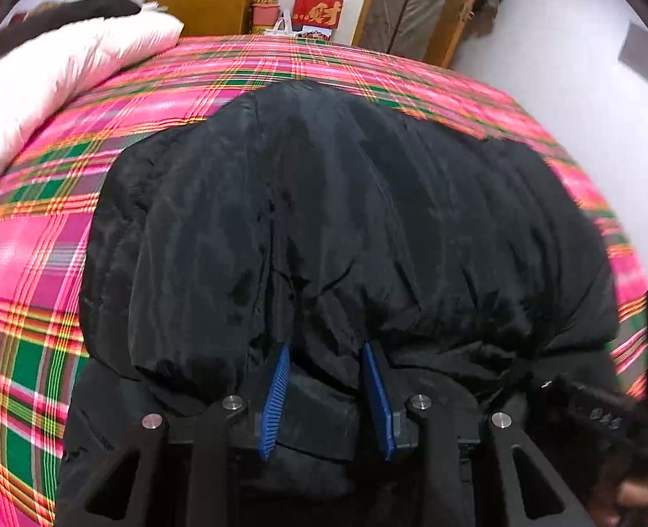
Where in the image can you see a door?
(415, 13)

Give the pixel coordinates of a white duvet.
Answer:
[50, 75]

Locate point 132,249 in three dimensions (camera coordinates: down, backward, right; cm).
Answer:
(-0.8, -11.0, -9.3)

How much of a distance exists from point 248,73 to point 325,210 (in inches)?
19.14

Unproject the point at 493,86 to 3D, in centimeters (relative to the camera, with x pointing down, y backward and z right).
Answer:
(-138.5, -147.2, 129.9)

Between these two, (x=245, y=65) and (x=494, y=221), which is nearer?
(x=494, y=221)

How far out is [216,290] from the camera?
0.333 ft

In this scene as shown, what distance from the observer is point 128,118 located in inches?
10.90

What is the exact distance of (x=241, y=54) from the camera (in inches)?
21.07

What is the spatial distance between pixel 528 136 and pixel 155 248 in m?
0.862

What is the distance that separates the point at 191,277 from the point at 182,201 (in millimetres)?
33

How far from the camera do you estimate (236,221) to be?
10.9cm

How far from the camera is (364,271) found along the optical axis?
4.46 inches

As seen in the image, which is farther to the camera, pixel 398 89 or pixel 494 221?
pixel 398 89

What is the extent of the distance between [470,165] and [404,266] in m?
0.088

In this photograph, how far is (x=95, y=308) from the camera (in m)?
0.099

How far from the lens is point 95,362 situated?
0.092 meters

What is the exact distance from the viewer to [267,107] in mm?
134

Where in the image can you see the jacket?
(336, 222)

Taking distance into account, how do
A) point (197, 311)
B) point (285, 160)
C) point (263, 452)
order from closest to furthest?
1. point (263, 452)
2. point (197, 311)
3. point (285, 160)

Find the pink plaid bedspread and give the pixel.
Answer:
(37, 249)
